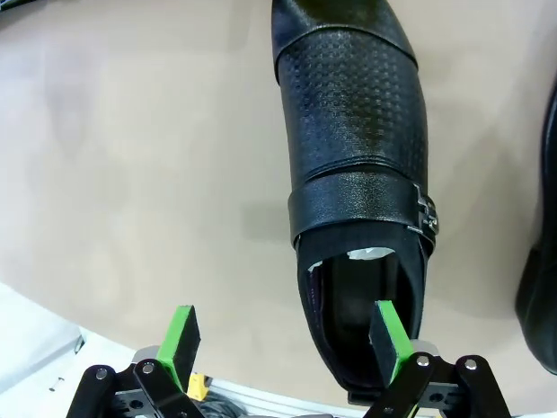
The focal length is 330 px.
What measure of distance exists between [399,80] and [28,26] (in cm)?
36.3

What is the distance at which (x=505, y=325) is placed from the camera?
0.230m

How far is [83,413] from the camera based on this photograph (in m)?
0.069

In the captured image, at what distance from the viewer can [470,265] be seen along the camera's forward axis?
221 millimetres

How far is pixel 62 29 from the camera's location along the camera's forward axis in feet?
0.744

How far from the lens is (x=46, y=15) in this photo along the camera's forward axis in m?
0.224

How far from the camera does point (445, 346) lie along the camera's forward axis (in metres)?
0.251

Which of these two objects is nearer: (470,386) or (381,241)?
(470,386)

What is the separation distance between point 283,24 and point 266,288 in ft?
0.658

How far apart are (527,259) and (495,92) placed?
0.134 m

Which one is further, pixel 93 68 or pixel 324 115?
pixel 93 68

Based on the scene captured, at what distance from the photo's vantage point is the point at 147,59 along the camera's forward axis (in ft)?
0.731

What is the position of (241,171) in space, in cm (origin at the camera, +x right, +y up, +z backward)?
(-2.7, 2.8, -23.8)

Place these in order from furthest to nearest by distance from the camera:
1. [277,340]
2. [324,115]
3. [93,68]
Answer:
[277,340]
[93,68]
[324,115]

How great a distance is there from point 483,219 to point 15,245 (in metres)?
0.541

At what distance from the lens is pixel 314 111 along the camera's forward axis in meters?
0.154

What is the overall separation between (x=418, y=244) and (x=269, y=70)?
0.482 feet

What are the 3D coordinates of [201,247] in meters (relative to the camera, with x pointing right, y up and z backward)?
(-0.065, -0.032, -0.270)

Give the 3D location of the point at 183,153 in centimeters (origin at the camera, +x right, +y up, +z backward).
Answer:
(-7.3, 4.3, -24.3)

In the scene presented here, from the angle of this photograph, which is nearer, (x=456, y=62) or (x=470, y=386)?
(x=470, y=386)

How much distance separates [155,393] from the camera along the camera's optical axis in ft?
0.261

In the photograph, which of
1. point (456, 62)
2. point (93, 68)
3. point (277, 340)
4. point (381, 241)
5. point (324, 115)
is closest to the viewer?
point (381, 241)

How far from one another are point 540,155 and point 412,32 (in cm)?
12.6
